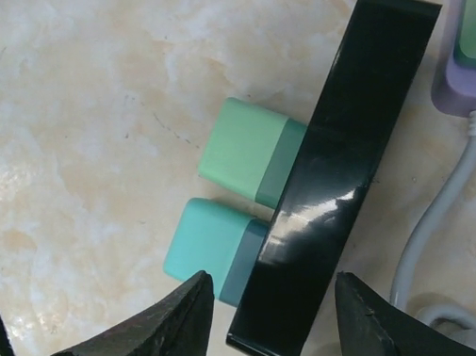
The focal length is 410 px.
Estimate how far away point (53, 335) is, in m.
0.236
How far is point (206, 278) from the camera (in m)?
0.135
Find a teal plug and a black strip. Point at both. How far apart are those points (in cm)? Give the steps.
Teal plug: pixel (218, 237), depth ≈ 18.8 cm
Black strip: pixel (393, 20), depth ≈ 15.0 cm
Offset in the image plane ≈ 10.9 cm
Depth offset = 18.8 - 15.0 = 3.8 cm
Straight-line distance = √(offset in the image plane² + depth offset²) = √(10.9² + 3.8²) = 11.5 cm
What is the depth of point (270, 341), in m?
0.163
